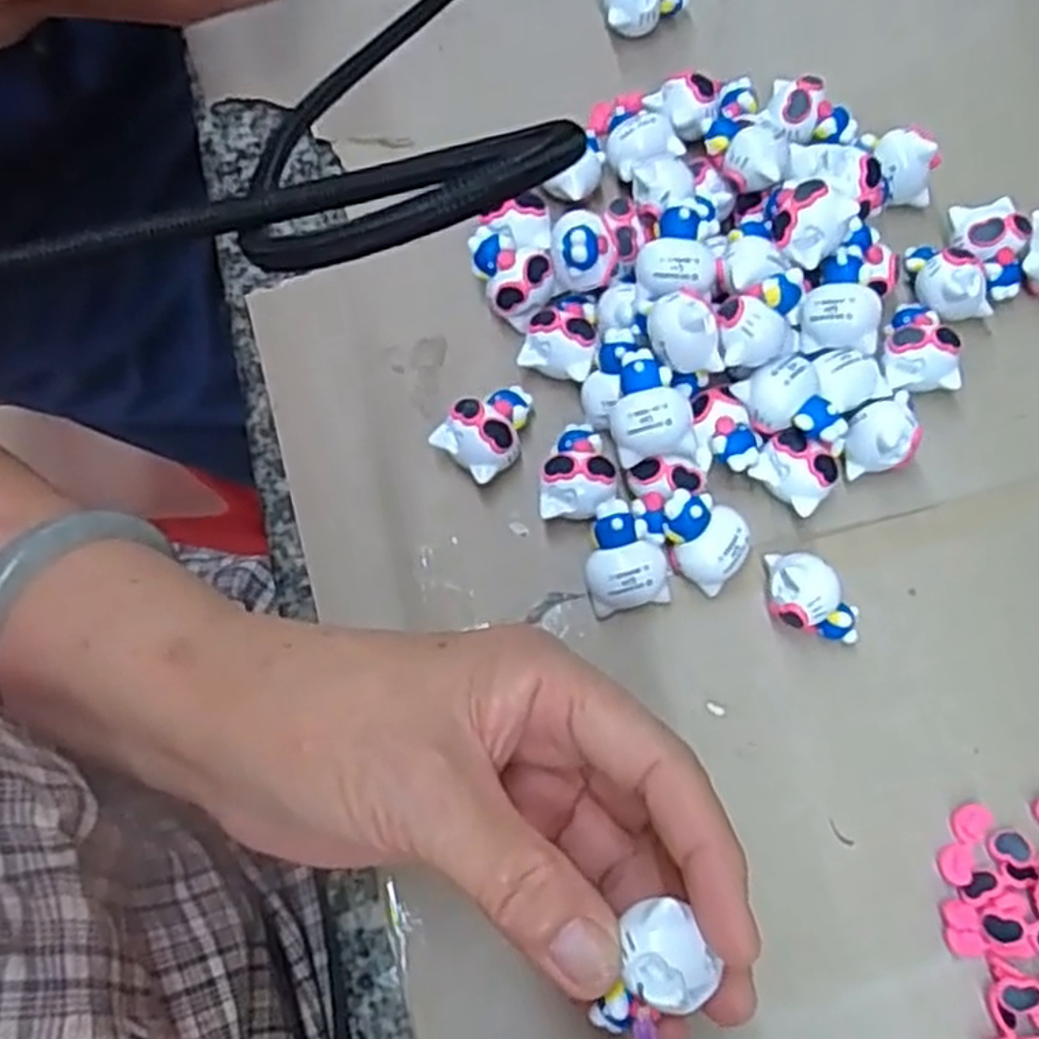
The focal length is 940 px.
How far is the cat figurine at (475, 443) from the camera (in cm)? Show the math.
Opposite edges: (522, 388), (455, 465)
Actual span ≈ 3.4 cm
Apparent span = √((522 − 455)² + (465 − 388)²) = 102 px
Distance from the camera = focal length × actual span ÷ apparent span = 940 × 3.4 ÷ 102 = 31.3 cm
